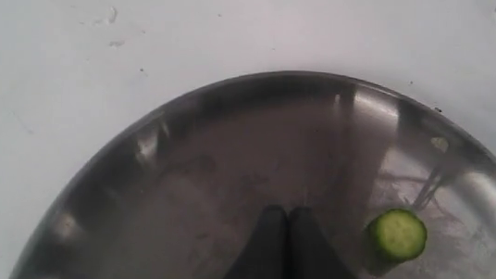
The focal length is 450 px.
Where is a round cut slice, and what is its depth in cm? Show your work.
Pixel: (396, 234)
Edges: (372, 249), (423, 223)
Size in pixels = sqrt((423 - 372)^2 + (249 - 223)^2) = 57 px
Real size ≈ 2.8 cm
Distance from the camera = focal length * real size / size in pixels = 450 * 2.8 / 57 = 22.1 cm
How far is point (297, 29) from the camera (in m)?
0.276
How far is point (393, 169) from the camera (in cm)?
25.1
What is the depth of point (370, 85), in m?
0.251
